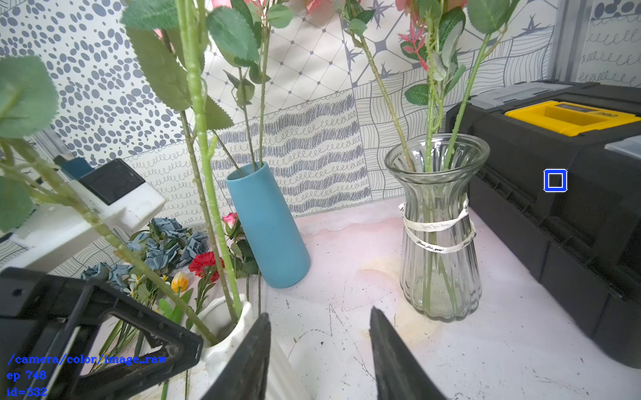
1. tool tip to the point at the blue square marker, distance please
0.297 metres
